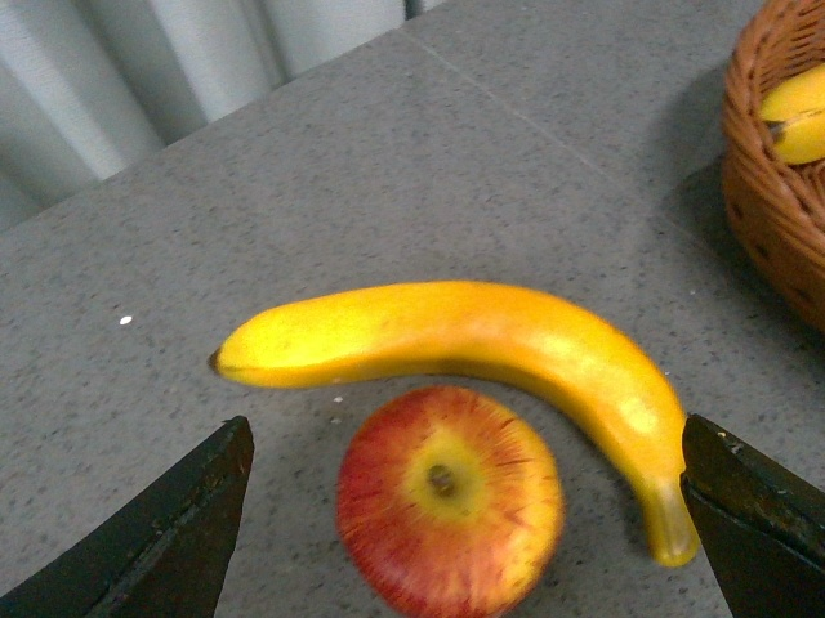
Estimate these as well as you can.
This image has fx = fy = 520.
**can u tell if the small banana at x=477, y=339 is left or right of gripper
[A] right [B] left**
A

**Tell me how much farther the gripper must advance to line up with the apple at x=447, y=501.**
1.7 centimeters

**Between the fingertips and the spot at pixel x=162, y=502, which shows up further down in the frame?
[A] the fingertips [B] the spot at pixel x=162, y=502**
B

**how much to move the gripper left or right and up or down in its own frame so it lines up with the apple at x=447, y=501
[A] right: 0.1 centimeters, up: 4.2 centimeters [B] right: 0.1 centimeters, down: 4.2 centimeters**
B

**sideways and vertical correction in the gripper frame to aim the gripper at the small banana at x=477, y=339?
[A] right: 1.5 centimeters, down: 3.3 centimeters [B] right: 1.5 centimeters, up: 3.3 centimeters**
A

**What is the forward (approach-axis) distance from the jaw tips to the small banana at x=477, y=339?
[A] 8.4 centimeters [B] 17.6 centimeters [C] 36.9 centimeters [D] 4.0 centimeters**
A

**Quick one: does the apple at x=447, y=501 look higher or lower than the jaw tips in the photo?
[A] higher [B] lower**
B

